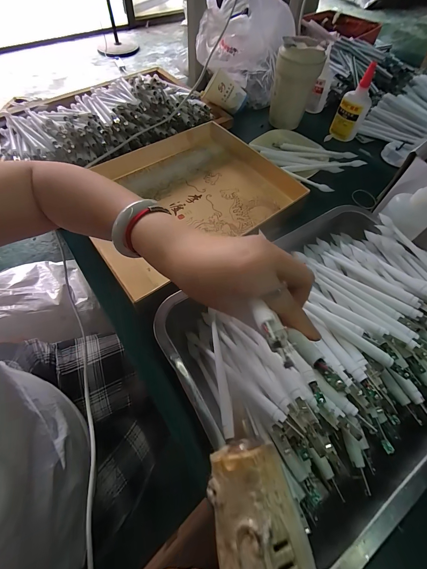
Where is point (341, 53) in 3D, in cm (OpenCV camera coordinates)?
(30.6, -55.8, 56.7)

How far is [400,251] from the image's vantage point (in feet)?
1.17

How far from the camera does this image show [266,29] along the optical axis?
1.726ft

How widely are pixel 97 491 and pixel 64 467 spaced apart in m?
0.13

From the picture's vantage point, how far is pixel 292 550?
0.11m

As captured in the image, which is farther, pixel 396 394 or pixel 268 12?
pixel 268 12

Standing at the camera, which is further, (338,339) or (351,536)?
(338,339)

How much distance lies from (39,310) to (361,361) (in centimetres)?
89.2

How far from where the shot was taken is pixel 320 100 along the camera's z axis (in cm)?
57.0

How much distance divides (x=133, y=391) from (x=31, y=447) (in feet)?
0.61

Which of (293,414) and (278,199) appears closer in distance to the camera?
(293,414)

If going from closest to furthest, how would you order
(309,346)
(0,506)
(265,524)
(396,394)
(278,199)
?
1. (265,524)
2. (309,346)
3. (0,506)
4. (396,394)
5. (278,199)

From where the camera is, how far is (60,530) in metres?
0.33

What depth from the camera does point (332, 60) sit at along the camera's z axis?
0.58 m

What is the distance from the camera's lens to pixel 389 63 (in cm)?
61.1

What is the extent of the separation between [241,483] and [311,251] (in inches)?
12.55

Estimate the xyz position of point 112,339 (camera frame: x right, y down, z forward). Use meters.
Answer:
(-0.187, 0.093, 0.506)

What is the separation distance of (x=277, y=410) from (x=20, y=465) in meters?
0.24

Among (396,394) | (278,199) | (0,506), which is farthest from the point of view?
(278,199)

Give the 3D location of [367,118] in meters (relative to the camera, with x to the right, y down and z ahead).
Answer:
(0.346, -0.380, 0.555)

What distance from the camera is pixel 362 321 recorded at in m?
0.30

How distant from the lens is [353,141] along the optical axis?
55.1 centimetres

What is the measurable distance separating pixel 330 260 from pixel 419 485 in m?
0.23
